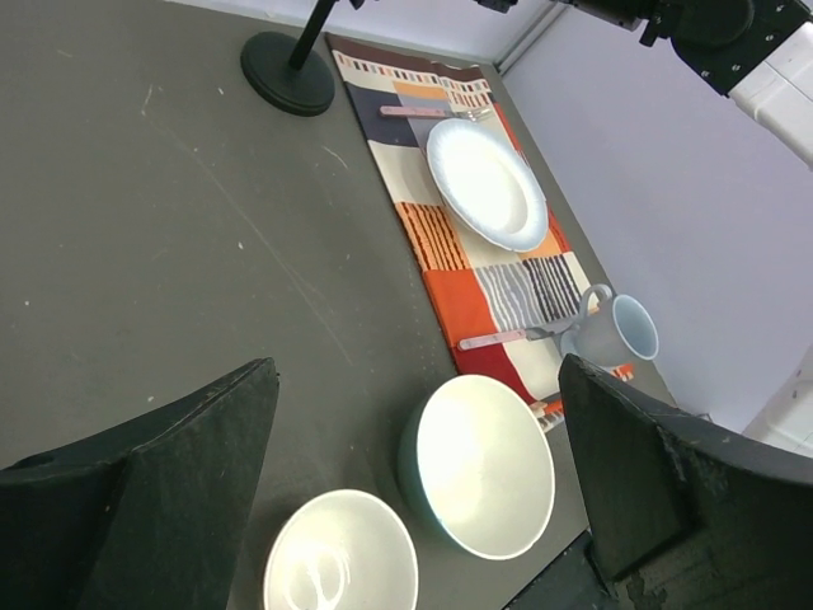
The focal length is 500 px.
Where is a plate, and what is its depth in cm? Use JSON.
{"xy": [484, 178], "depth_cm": 70.3}
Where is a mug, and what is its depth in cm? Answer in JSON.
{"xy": [619, 336], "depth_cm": 58.9}
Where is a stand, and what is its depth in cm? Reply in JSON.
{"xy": [288, 75], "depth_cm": 56.7}
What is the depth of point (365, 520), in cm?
37.5
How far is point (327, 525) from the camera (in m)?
0.373
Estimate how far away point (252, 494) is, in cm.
12.9
